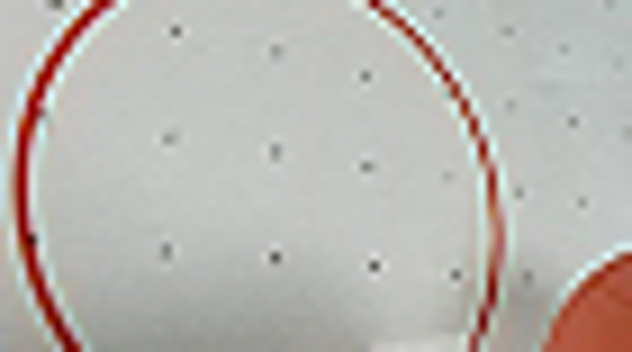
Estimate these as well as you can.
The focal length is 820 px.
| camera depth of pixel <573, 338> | 5.7 inches |
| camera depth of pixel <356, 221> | 7.6 inches |
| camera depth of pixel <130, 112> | 6.9 inches |
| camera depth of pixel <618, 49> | 10.1 inches |
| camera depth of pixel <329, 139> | 7.7 inches |
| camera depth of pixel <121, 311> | 6.5 inches |
